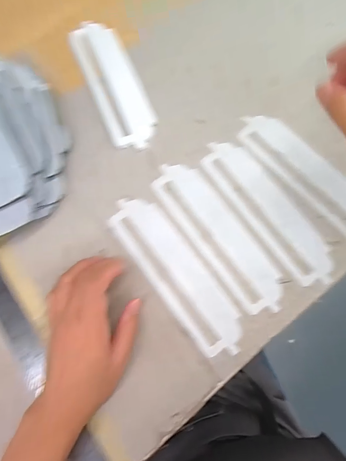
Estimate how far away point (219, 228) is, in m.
0.315
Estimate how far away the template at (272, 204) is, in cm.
32.6
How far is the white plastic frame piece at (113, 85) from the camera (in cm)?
36.0
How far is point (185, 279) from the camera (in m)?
0.308
